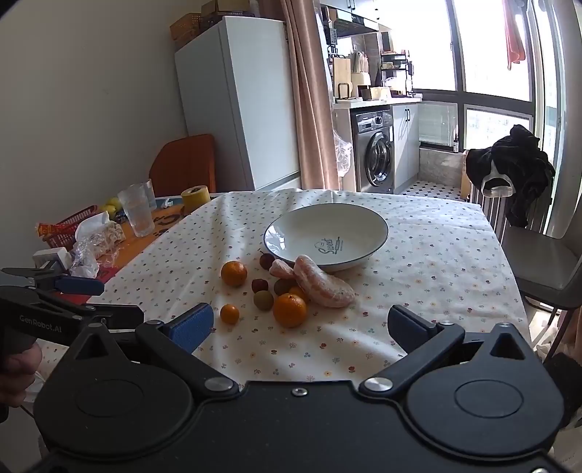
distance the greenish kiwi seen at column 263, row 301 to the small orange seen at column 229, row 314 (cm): 4.8
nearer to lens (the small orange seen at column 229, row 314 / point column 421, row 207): small orange seen at column 229, row 314
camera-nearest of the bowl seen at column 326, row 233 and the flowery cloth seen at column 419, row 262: flowery cloth
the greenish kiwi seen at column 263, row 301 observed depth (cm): 35.3
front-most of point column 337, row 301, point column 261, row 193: point column 337, row 301
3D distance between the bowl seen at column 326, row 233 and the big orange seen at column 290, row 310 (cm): 22.0
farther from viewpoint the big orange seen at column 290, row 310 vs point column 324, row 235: point column 324, row 235
